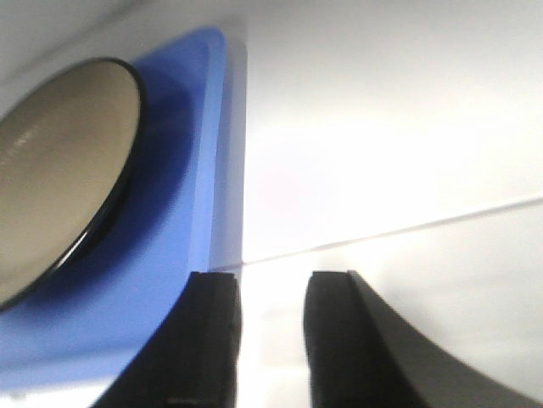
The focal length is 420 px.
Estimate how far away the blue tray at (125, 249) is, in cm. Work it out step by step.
Physical size ≈ 22.5 cm
Edge pixels: (56, 382), (225, 62)
Size in the image = √((225 − 56)² + (382 − 62)²) = 362 px
Distance from the camera = focal length × physical size ÷ size in the image = 420 × 22.5 ÷ 362 = 26.1 cm
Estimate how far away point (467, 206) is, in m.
0.199
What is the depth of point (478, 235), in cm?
19.1
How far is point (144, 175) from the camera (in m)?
0.320
